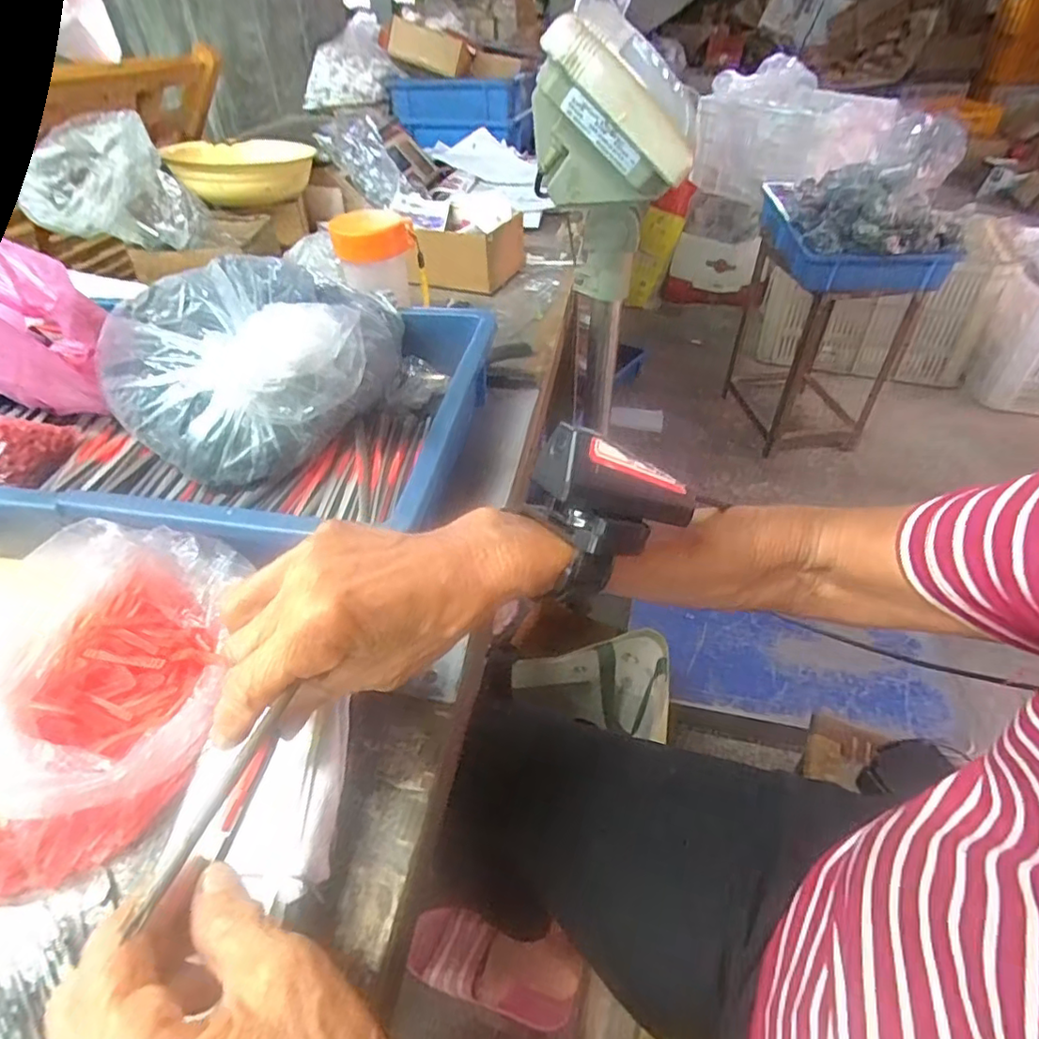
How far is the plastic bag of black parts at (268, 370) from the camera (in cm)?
42.1
